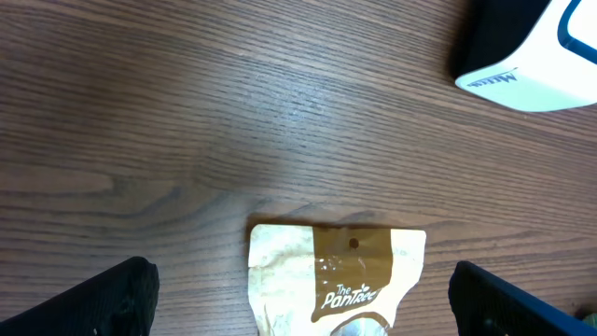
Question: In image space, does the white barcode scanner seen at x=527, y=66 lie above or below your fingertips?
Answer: In the image, the white barcode scanner seen at x=527, y=66 is above the fingertips.

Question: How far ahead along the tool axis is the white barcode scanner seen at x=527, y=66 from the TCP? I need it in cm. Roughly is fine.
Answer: Looks like 12 cm.

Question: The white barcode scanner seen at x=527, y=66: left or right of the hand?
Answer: Right, I think.

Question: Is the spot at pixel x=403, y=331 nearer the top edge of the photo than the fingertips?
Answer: No.

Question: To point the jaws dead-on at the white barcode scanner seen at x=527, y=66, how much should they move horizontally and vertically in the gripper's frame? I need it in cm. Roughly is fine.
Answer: Go 14 cm to the right and 5 cm up.

